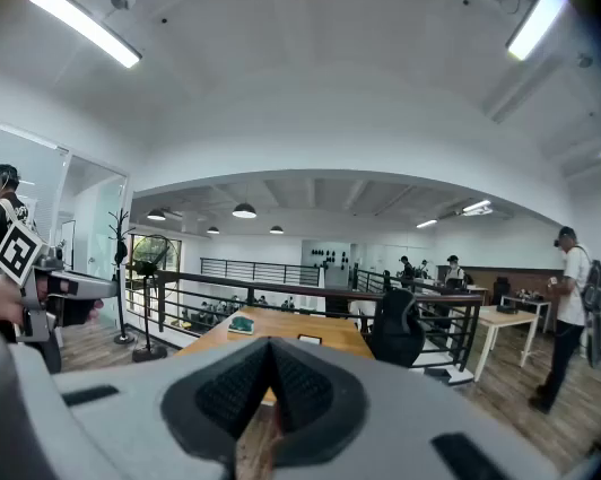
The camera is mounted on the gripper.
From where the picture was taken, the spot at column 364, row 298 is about 1.54 metres away.
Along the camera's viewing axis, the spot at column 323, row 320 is 1.36 metres out.
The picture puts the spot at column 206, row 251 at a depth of 7.40 metres.
